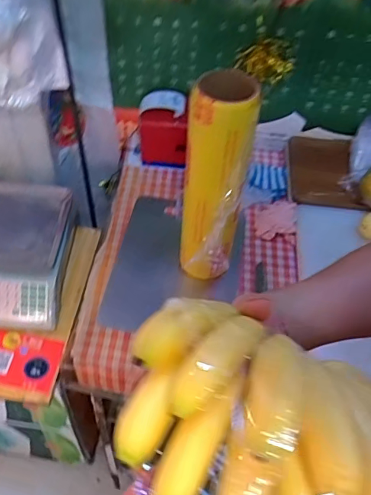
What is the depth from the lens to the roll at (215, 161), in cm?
74.4
